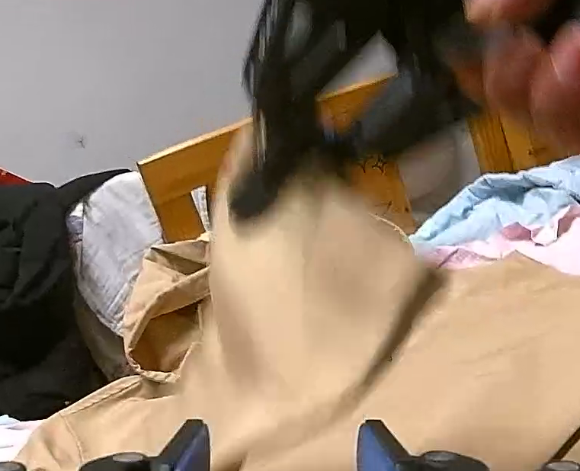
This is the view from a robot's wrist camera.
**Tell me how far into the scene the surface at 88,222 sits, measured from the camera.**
0.922 meters

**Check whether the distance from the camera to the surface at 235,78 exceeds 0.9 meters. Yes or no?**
yes

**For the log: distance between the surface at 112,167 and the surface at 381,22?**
1.987 meters

